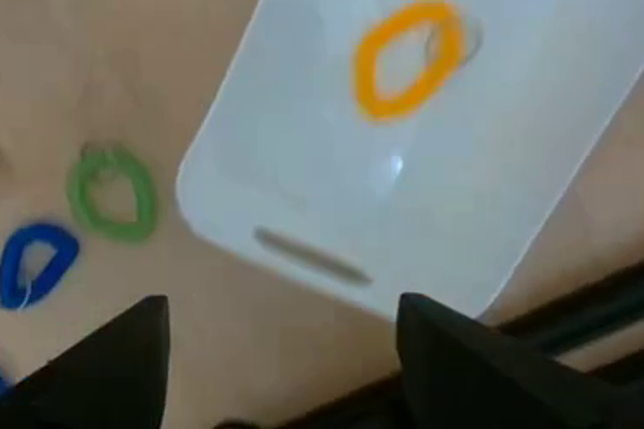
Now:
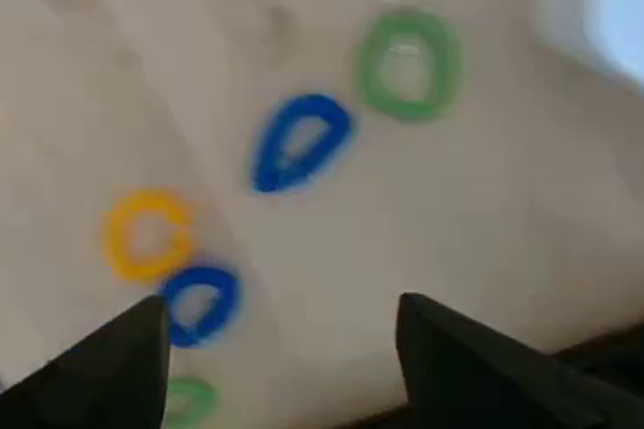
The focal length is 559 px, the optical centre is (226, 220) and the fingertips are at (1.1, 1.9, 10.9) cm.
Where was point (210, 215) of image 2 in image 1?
out of view
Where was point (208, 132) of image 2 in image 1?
out of view
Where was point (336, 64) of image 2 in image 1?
[58, 196]
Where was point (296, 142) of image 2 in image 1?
[31, 265]
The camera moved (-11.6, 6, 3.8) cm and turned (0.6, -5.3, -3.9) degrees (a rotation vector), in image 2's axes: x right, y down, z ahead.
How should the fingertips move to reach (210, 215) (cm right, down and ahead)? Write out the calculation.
Match in image 1: out of view, so can't triangulate
Depth by eye: about 30.0 cm
Right of the camera = (x - centre x) * depth / focal length = (210 - 226) * 30.0 / 559 = -0.9 cm
Down from the camera = (y - centre y) * depth / focal length = (215 - 220) * 30.0 / 559 = -0.3 cm
From the fingertips = (right, down, depth) - fingertips = (-0.9, -0.3, 30.0) - (1.1, 1.9, 10.9) = (-2.0, -2.2, 19.1) cm
Would the fingertips close on that exact spot? no
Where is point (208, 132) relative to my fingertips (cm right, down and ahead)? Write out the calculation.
Match in image 1: out of view, so can't triangulate
Depth by eye: about 28.7 cm
Right of the camera = (x - centre x) * depth / focal length = (208 - 226) * 28.7 / 559 = -0.9 cm
Down from the camera = (y - centre y) * depth / focal length = (132 - 220) * 28.7 / 559 = -4.5 cm
From the fingertips = (right, down, depth) - fingertips = (-0.9, -4.5, 28.7) - (1.1, 1.9, 10.9) = (-2.0, -6.4, 17.8) cm
Would the fingertips close on that exact spot? no
